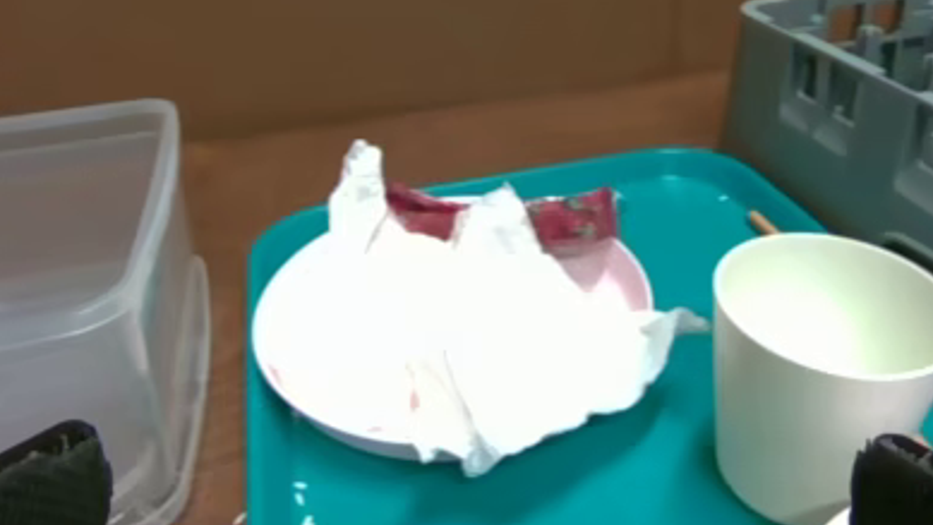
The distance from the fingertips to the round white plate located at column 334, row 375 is 269 mm.
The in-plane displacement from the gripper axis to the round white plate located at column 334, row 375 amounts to 67 mm left and 157 mm down.
